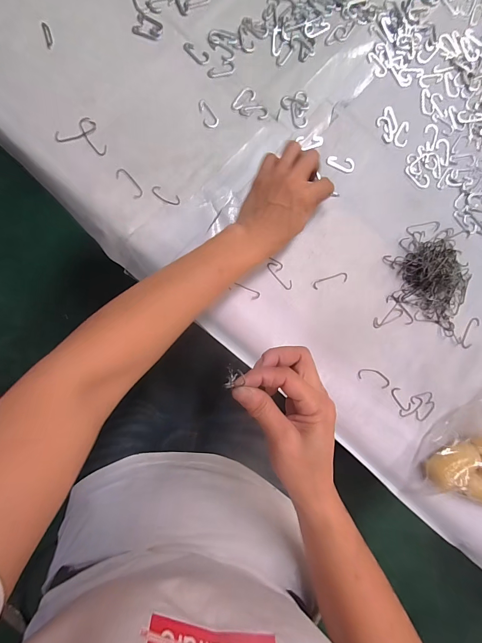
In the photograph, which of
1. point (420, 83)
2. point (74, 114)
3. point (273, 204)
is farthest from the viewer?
point (420, 83)

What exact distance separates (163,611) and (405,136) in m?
0.550

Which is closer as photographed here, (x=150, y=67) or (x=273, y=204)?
(x=273, y=204)

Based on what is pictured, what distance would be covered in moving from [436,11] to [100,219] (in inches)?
21.23

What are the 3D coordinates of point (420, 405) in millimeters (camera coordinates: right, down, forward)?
(221, 103, 399)

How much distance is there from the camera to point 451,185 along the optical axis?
42.8 centimetres

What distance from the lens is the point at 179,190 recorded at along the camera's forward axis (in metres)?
0.398

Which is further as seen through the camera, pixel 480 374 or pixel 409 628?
pixel 480 374

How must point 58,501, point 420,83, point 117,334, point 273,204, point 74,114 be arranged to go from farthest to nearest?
point 420,83, point 74,114, point 273,204, point 117,334, point 58,501

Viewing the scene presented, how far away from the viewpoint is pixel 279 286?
39.8 cm

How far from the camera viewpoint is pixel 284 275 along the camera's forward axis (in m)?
0.400

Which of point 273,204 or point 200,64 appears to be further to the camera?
point 200,64

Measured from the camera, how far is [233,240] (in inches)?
12.81

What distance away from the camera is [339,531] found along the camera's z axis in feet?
0.838

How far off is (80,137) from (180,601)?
46.1 centimetres

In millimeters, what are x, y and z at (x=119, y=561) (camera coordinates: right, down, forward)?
(-112, 222, 300)

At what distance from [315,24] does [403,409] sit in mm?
513

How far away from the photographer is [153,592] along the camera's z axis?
0.678ft

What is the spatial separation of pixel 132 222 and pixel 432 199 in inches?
15.18

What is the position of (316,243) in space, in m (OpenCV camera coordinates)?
(0.095, -0.097, 0.406)

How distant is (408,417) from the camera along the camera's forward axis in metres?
0.396

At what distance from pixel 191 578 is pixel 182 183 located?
1.289 ft

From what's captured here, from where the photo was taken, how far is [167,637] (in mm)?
187
